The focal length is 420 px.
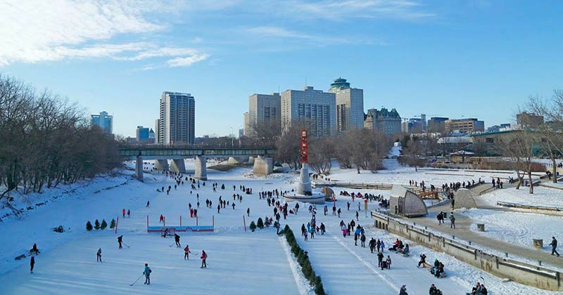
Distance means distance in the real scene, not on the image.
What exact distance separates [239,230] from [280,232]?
349 cm

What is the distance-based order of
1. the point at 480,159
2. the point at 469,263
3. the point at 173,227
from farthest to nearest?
the point at 480,159
the point at 173,227
the point at 469,263

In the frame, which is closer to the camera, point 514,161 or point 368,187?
point 514,161

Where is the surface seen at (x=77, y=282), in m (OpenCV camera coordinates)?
(-9.42, 6.26, 19.22)

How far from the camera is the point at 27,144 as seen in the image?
121ft

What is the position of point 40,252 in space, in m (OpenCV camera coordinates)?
(-14.47, 6.31, 24.95)

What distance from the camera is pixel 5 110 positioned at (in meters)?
36.6

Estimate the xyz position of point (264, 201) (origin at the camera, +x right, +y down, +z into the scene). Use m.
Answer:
(-1.95, 6.36, 49.09)

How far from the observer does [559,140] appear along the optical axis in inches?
1436

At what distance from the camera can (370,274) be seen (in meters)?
20.1

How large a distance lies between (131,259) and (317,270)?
34.4 ft

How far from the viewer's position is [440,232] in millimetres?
25078

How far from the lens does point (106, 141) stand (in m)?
72.1

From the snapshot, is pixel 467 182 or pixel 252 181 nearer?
pixel 467 182

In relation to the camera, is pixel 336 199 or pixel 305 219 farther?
pixel 336 199

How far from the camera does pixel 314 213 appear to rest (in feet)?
125

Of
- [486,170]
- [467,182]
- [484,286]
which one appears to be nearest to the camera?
[484,286]

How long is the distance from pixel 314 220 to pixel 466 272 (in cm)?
1481

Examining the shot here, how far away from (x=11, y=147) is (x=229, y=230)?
17.6 meters

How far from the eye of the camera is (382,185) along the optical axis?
5744 centimetres

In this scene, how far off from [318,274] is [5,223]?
77.1ft

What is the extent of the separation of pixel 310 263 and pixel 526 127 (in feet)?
141

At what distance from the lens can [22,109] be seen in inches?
1478
